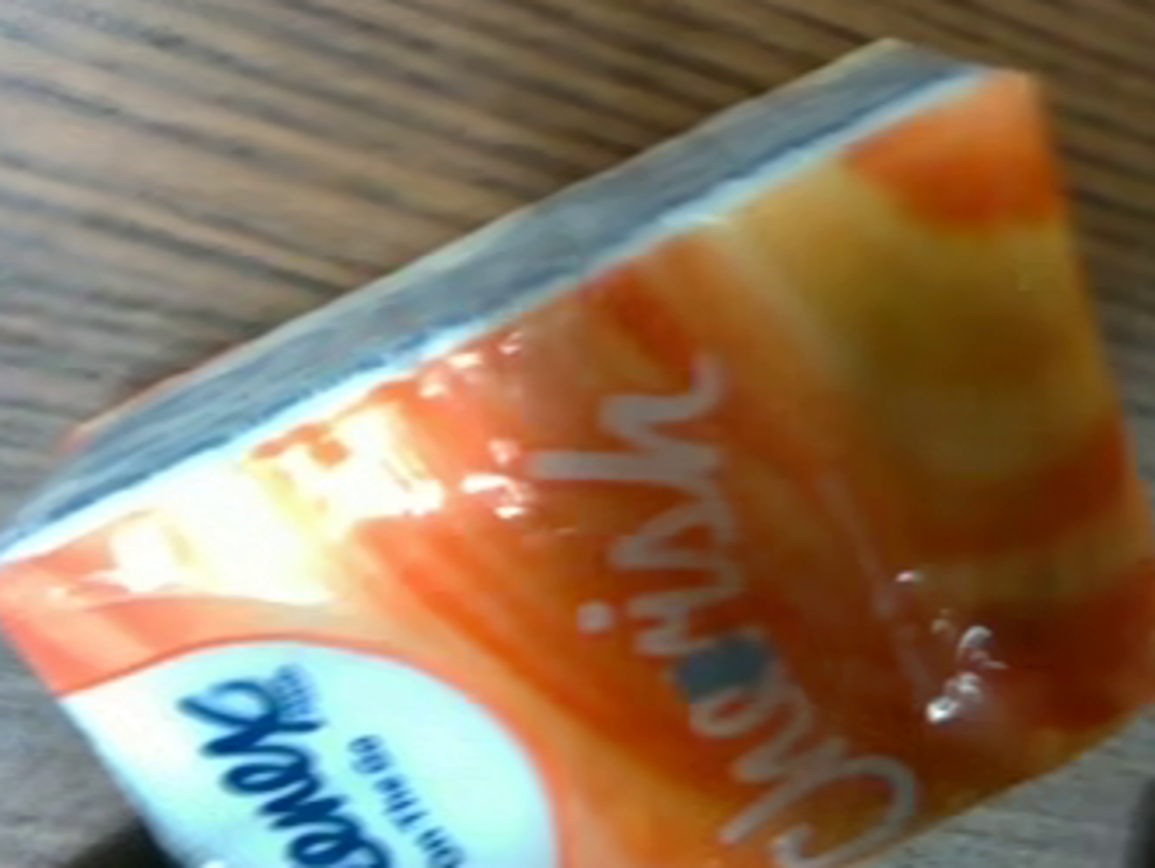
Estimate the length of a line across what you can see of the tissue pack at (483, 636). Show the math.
True size: about 6.9 cm
Endpoints: (138, 804), (1095, 340)
Size in pixels = sqrt((1095 - 138)^2 + (804 - 340)^2) = 1064 px
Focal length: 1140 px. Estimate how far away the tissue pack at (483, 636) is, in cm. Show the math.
Distance from the camera = focal length * true size / size in pixels = 1140 * 6.9 / 1064 = 7.4 cm
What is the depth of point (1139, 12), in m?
0.10
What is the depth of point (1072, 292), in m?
0.07
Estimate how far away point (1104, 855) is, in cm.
12.8
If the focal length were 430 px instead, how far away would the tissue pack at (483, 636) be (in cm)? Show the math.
Distance from the camera = focal length * true size / size in pixels = 430 * 6.9 / 1064 = 2.8 cm
